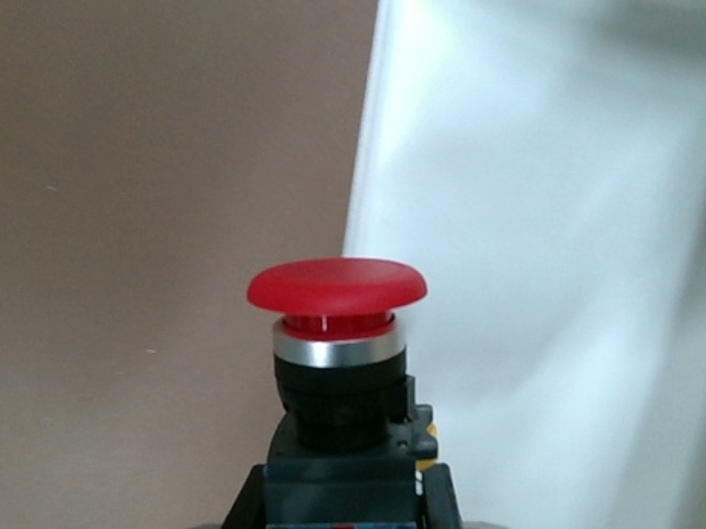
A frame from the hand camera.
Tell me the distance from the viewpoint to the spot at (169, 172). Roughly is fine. Roughly 14 in.
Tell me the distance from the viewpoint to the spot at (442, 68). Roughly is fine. Roughly 12 in.
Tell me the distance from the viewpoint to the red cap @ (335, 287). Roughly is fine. Roughly 5 in.
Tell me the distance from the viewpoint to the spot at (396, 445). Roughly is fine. Roughly 5 in.
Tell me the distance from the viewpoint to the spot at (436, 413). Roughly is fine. Roughly 12 in.
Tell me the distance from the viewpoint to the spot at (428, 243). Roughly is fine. Roughly 12 in.
